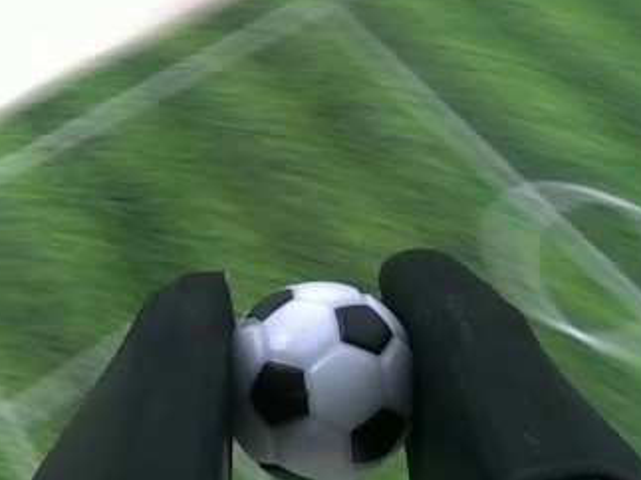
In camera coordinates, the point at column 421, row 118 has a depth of 17.0 cm.
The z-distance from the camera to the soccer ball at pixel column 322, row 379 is 8.0 cm.
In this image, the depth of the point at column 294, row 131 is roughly 16.7 cm.
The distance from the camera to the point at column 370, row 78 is 17.6 cm.
